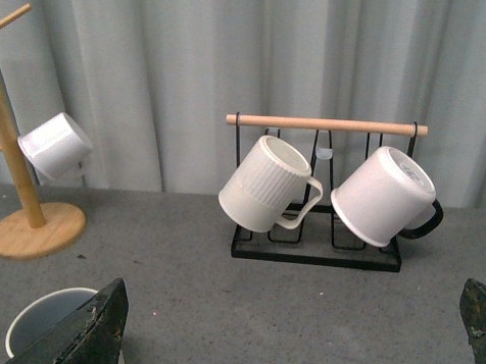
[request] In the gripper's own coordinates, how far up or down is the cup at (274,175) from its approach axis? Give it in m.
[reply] 0.139 m down.
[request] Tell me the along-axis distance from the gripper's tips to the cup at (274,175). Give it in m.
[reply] Approximately 0.338 m.
